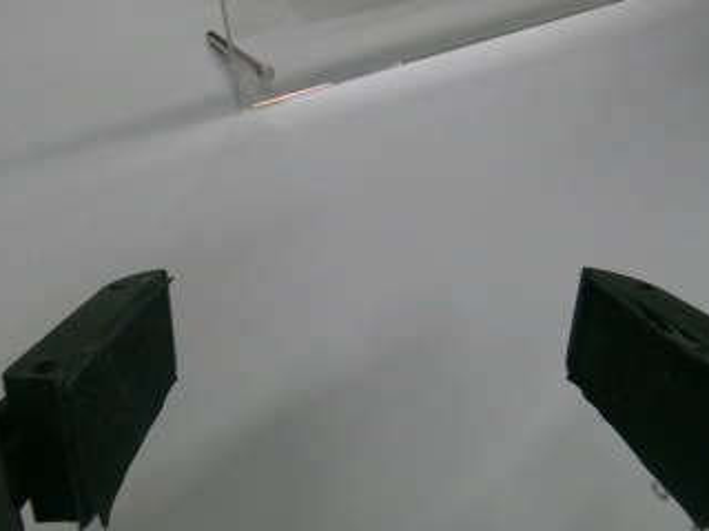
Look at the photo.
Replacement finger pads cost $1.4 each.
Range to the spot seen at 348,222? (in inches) approximately 7 in
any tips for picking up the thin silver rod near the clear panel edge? Grip it gently around the middle and avoid bumping the clear panel next to it.
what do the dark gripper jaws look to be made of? Probably black plastic
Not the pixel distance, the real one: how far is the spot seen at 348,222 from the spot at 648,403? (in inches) approximately 5 in
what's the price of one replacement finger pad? One replacement finger pad costs $1.4.
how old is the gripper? Can't tell from the photo
